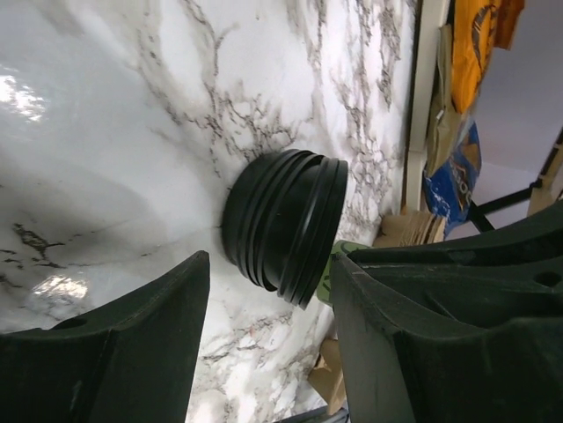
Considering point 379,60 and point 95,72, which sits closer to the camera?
point 95,72

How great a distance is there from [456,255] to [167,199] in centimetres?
13.9

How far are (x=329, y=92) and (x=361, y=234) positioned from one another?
25.0 centimetres

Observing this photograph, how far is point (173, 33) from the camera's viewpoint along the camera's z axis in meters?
0.137

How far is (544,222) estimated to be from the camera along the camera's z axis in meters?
0.163

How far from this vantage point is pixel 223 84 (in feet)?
0.555

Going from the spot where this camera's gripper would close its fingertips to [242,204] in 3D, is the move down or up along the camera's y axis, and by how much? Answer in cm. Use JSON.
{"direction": "up", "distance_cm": 2.5}

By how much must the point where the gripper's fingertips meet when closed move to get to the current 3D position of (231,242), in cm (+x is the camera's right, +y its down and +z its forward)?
(-2.4, -0.3, 5.1)

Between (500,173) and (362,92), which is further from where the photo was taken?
(500,173)

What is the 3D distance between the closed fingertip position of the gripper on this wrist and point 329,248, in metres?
0.044

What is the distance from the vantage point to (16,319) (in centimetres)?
11.8

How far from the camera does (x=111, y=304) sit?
0.089 metres

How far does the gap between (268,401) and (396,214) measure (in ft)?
1.304

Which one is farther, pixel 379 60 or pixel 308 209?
pixel 379 60

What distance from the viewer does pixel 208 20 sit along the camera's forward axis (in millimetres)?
150

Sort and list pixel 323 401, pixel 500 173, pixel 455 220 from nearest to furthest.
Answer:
pixel 323 401
pixel 455 220
pixel 500 173

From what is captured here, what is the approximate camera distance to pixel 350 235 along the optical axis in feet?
1.409

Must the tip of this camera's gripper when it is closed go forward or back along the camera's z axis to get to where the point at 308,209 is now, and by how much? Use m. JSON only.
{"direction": "forward", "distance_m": 0.027}

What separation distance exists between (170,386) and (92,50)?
10.9 cm

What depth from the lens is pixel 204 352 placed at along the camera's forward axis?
0.743 feet

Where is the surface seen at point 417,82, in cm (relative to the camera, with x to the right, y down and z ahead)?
(17.3, -17.2, 44.3)

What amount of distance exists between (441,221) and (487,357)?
1.646 feet

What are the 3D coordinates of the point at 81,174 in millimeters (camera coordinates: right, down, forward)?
(-73, -15, 123)

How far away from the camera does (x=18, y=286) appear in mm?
116

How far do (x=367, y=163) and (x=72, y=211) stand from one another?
0.331m

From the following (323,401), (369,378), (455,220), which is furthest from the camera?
(455,220)

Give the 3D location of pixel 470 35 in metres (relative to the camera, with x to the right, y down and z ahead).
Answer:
(0.213, -0.205, 0.389)
